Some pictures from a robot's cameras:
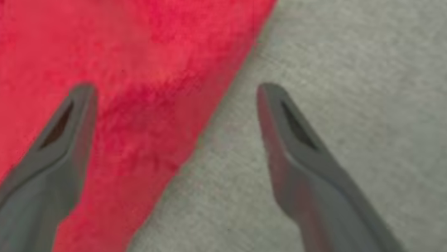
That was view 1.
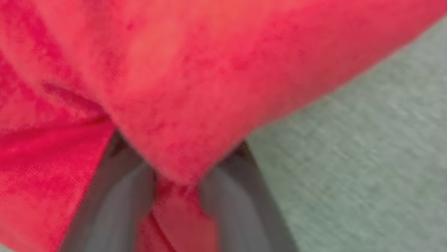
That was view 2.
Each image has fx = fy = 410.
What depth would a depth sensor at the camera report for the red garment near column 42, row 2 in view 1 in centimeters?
14.3 cm
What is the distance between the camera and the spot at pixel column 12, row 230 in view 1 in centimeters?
6.6 cm
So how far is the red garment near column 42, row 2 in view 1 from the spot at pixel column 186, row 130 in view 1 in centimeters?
7.6 cm
